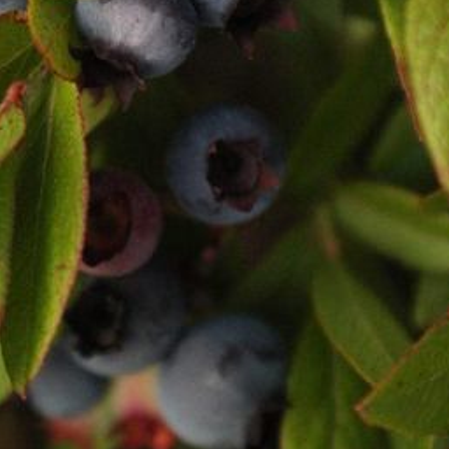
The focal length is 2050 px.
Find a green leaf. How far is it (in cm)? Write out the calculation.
Location: (46, 230)
Endpoints: (25, 388), (64, 83)
Size in pixels = √((64 − 25)² + (388 − 83)²) = 307 px
Actual size ≈ 2.0 cm
Distance from the camera = focal length × actual size / size in pixels = 2050 × 2.0 / 307 = 13.4 cm
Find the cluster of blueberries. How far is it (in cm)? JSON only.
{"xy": [204, 153], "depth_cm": 14.6}
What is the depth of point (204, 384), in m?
0.156
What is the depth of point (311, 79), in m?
0.189
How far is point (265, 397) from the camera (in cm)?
15.7
